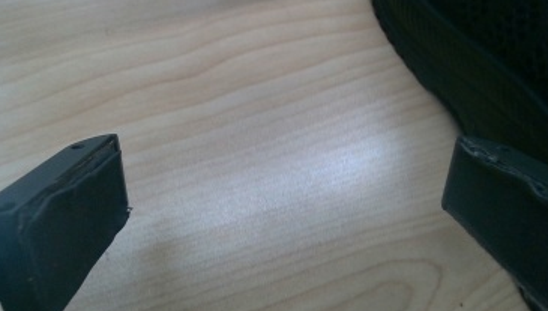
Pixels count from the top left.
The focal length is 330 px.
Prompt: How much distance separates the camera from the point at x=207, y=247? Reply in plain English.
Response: Looking through the camera, the point at x=207, y=247 is about 0.113 m away.

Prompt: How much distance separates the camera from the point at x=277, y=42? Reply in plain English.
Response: Looking through the camera, the point at x=277, y=42 is about 0.160 m away.

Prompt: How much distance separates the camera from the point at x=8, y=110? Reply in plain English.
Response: Looking through the camera, the point at x=8, y=110 is about 0.130 m away.

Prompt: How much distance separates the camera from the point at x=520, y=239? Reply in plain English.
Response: Looking through the camera, the point at x=520, y=239 is about 0.070 m away.

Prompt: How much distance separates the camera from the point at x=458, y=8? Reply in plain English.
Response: Looking through the camera, the point at x=458, y=8 is about 0.140 m away.

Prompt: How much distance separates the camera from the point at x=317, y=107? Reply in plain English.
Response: Looking through the camera, the point at x=317, y=107 is about 0.144 m away.

